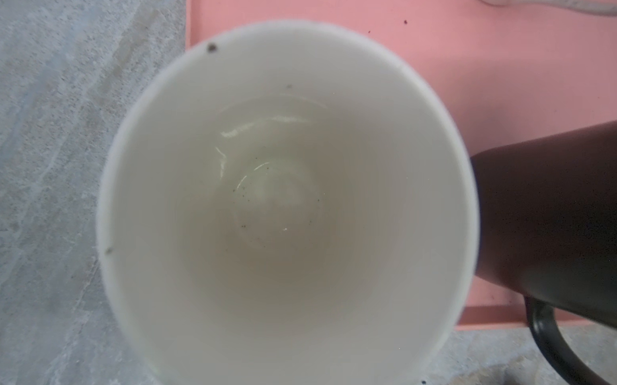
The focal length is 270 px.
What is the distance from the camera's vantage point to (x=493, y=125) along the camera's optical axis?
18.6cm

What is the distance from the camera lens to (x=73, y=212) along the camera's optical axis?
5.73 inches

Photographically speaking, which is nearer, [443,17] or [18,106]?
[18,106]

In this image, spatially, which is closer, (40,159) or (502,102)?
(40,159)

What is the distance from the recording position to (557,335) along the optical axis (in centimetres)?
16.6

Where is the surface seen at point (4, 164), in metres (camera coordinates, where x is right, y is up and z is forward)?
(-0.176, 0.015, 0.140)

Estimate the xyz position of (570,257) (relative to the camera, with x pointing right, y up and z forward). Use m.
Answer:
(0.097, -0.023, 0.110)

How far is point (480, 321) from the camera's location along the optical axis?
17.2 centimetres

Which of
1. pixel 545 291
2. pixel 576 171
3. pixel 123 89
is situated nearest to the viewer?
pixel 576 171

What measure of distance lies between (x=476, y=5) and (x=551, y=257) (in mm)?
155

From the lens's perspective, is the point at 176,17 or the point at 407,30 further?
the point at 407,30

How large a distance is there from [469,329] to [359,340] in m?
0.137

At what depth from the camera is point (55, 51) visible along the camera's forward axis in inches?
5.70

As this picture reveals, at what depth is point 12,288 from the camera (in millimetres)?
140

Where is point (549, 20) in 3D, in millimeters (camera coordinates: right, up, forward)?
(160, 108, 194)

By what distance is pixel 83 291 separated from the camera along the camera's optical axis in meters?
0.146

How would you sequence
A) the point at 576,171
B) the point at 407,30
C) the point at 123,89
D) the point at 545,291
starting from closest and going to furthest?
the point at 576,171, the point at 545,291, the point at 123,89, the point at 407,30

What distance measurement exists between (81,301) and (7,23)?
159mm

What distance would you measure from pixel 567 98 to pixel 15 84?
0.348 m

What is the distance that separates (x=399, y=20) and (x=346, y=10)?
0.035 m

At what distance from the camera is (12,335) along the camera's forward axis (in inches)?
5.49

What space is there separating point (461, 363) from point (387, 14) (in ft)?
0.703

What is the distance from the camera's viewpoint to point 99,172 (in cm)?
14.8
